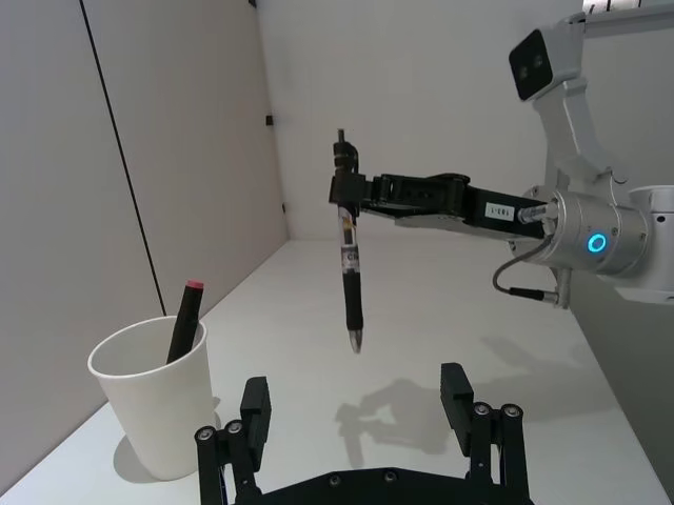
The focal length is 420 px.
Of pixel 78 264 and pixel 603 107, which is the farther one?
pixel 603 107

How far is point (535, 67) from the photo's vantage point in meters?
0.313

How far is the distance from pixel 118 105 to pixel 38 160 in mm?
117

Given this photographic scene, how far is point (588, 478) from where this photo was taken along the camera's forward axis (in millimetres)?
304

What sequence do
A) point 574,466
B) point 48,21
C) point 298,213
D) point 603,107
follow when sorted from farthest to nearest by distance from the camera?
point 298,213, point 603,107, point 48,21, point 574,466

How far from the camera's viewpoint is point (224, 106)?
2.120 feet

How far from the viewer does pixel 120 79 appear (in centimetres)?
44.6

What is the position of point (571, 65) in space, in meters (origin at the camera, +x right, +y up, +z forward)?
(0.171, 0.134, 0.301)

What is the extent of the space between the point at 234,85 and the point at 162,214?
0.277 m

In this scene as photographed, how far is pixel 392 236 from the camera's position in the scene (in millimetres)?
856

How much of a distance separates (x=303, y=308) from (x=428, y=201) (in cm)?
37.6

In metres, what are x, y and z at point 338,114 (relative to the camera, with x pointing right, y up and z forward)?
(0.000, 0.249, 0.774)

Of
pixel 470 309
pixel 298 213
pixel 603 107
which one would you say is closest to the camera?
pixel 470 309

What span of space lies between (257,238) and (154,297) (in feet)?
0.912

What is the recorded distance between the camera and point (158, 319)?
1.151 feet

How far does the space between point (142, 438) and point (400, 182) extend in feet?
0.866

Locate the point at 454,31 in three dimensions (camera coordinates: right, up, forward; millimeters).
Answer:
(192, 360, 684)

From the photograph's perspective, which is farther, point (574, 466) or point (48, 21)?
point (48, 21)

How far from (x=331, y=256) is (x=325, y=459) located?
19.24 inches

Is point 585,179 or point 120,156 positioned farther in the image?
point 120,156

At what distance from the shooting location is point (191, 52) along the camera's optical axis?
22.13 inches

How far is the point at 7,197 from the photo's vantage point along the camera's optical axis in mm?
336

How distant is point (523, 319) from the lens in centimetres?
53.3
